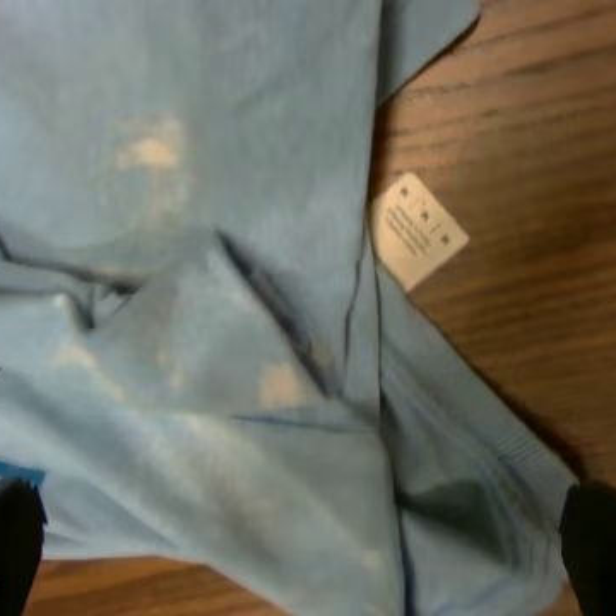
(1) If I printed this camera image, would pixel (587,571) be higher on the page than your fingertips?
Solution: No.
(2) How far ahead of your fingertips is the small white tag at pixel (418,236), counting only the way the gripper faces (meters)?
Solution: 0.081m.
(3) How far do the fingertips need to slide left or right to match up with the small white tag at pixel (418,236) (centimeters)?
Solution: 3.3cm to the right.
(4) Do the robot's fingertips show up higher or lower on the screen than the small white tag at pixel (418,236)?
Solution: Lower.
